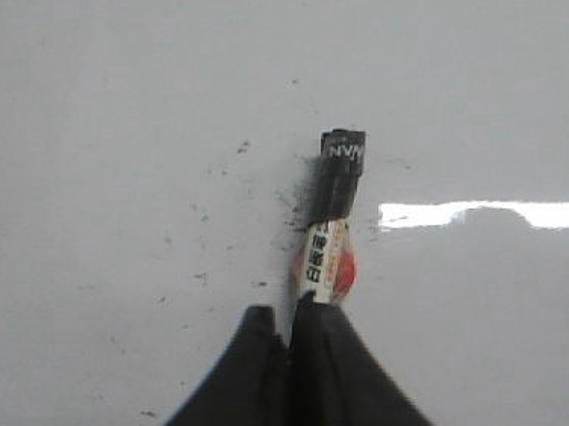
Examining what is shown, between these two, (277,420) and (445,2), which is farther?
(445,2)

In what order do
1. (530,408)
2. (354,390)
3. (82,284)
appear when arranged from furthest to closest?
(82,284), (530,408), (354,390)

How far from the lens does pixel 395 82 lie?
1.193 feet

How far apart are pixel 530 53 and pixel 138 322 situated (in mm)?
233

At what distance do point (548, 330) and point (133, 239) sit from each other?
20.5cm

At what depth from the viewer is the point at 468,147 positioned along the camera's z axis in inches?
14.14

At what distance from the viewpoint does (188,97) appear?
0.373 metres

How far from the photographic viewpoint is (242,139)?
0.369 m

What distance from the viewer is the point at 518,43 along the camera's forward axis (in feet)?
1.179

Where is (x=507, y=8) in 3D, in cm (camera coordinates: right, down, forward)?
(11.0, -10.1, 36.1)

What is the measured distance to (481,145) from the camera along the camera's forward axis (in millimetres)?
359

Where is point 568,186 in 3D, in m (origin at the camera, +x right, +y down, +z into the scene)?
(0.136, -0.013, 0.354)

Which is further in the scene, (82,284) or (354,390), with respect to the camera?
(82,284)

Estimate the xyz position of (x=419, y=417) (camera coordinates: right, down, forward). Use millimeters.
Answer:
(16, 24, 87)

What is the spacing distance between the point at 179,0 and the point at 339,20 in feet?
0.270

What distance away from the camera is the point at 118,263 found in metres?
0.372

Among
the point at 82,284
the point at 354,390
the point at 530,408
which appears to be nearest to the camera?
the point at 354,390

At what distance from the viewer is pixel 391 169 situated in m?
0.362

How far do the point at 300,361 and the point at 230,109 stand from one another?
10.57 inches

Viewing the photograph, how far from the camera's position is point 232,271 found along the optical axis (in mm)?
367

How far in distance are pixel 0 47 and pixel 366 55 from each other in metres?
0.188

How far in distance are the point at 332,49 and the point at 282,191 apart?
75mm

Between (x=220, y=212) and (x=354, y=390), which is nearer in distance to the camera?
(x=354, y=390)
